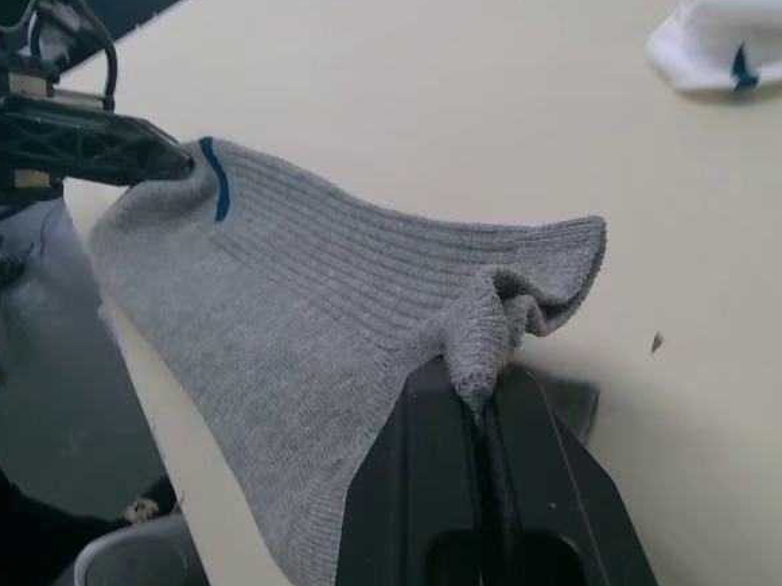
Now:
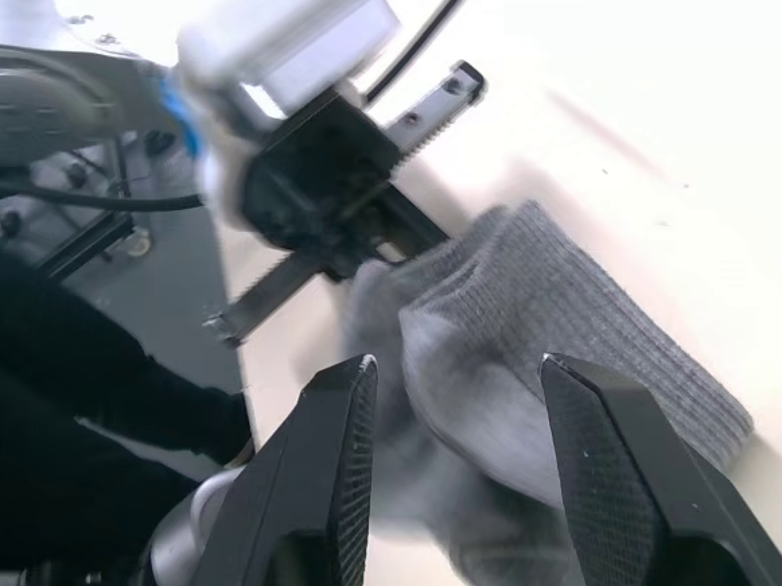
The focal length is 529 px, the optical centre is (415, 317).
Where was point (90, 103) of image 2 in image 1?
out of view
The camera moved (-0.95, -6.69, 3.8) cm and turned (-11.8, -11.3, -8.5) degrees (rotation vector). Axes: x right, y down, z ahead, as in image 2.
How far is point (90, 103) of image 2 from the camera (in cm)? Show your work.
Match in image 1: out of view, so can't triangulate
Estimated depth ≈ 19.4 cm
